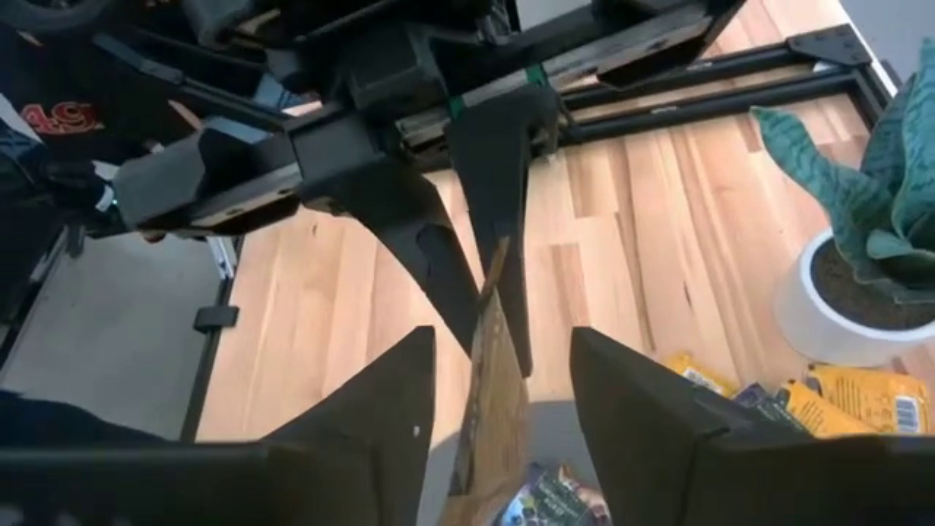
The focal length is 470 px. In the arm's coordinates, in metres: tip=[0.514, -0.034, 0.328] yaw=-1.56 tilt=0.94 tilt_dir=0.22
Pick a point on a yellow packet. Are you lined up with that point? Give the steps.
Yellow packet: pixel (881, 396)
Going straight down, the gripper lands at: (512, 353)
Offset right in the picture ≈ 0.223 m
Offset up in the picture ≈ 0.060 m (as if seen from straight overhead; perspective puts the point's pixel below the landing spot)
Picture right, in the arm's axes = (cos(yaw), sin(yaw)) = (cos(-1.56), sin(-1.56)) = (0.011, -1.000)
Picture up, in the arm's axes = (-sin(yaw), cos(yaw)) = (1.000, 0.011)
Move = offset right × picture right + offset up × picture up = 0.223 × (0.011, -1.000) + 0.060 × (1.000, 0.011) = (0.062, -0.222) m
Goal = tip + move = (0.514, -0.034) + (0.062, -0.222) = (0.576, -0.256) m
Distance to move = √(0.062² + (-0.222)²) = 0.230 m
Lined up (within 0.02 m)? 0.230 ≥ 0.02, so no
